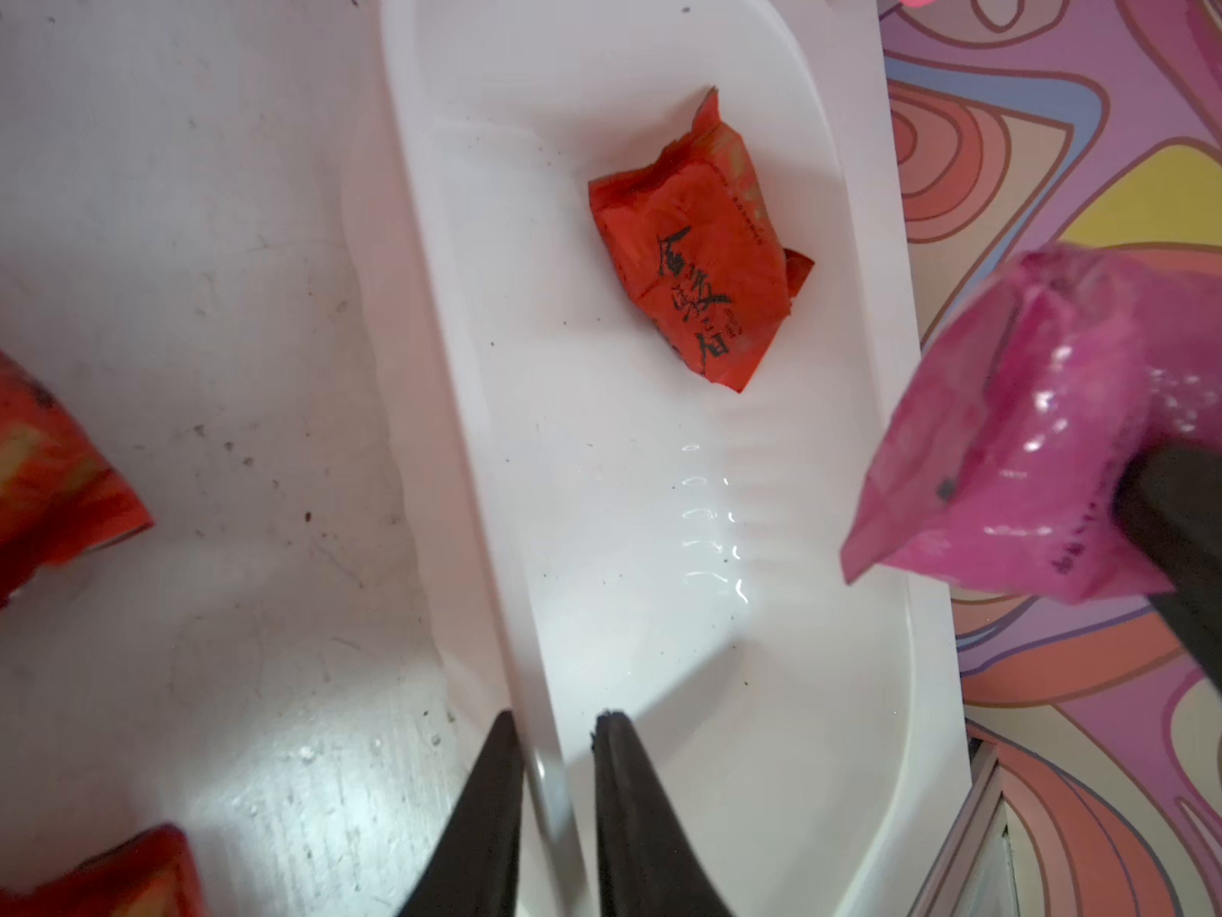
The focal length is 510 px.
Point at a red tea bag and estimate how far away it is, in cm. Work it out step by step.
Pixel: (706, 269)
Endpoints: (627, 294), (768, 216)
Span in the image = √((768 - 627)² + (294 - 216)²) = 161 px
True span ≈ 5.6 cm
Distance = focal length · true span / span in the image = 510 · 5.6 / 161 = 17.7 cm
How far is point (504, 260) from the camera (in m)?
0.162
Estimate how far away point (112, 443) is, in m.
0.103
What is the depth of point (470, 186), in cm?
15.5
